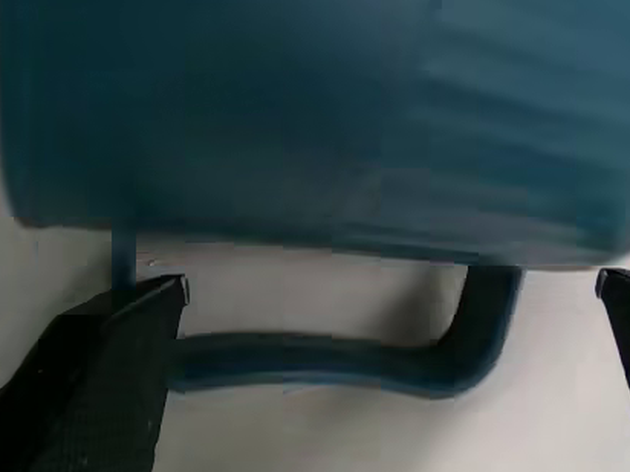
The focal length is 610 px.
how far away is pixel (306, 222) from the camera in this shot
(Unit: millimetres) A rough figure will do. Number only.
=> 79
Camera distance of pixel (146, 368)? (Unit: millimetres) A rough figure will do. Number only.
=> 84
what depth is pixel (412, 277) at
(Unit: millimetres) A rough figure will do. Number only.
=> 132
Is pixel (566, 32) nearer the camera than pixel (162, 315) is?
=> yes
Estimate how far from the lens pixel (436, 289) is. (Unit: millimetres) A rough figure will do. Number only.
=> 133
